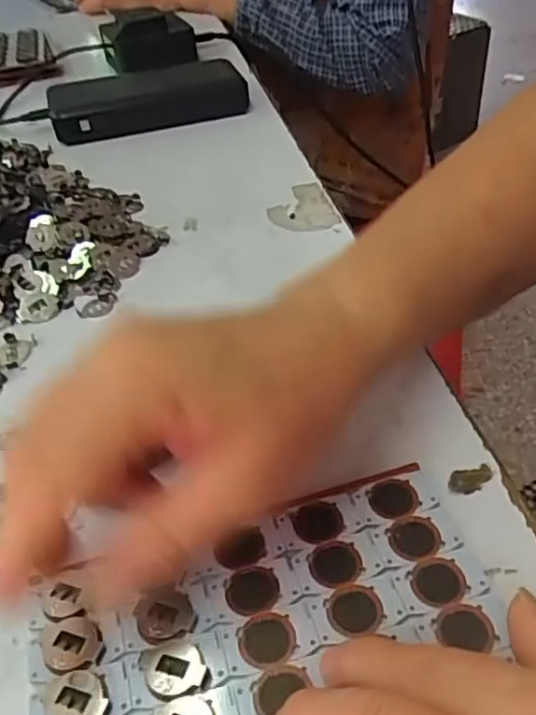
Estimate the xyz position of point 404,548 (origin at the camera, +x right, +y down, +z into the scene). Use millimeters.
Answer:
(49, 68, 218)

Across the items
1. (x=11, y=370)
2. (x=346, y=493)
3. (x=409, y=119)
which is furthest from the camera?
(x=409, y=119)

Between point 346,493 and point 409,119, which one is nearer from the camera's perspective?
point 346,493

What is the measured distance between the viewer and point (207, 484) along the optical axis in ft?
0.590

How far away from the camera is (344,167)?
0.862 metres

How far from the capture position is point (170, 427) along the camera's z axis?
0.576 ft

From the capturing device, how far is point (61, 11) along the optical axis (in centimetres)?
77.7

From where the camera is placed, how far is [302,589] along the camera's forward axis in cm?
21.0

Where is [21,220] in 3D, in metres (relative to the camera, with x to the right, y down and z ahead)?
(-0.149, -0.082, 0.392)

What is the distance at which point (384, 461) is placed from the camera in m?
0.247

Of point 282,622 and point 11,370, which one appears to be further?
point 11,370

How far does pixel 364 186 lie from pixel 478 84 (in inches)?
56.45

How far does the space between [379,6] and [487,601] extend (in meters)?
0.639

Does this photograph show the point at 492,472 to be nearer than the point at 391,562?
No

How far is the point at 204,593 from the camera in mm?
211

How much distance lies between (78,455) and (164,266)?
0.217 m

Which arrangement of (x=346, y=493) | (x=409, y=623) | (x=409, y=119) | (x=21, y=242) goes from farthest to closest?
(x=409, y=119), (x=21, y=242), (x=346, y=493), (x=409, y=623)

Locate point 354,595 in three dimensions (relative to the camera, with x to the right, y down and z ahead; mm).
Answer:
(29, 81, 206)

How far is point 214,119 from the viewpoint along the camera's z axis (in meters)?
0.522

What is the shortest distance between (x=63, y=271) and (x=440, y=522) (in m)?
0.253

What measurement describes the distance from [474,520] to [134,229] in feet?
0.873

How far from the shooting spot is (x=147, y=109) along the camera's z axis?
1.656 ft

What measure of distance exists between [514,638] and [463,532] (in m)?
0.047
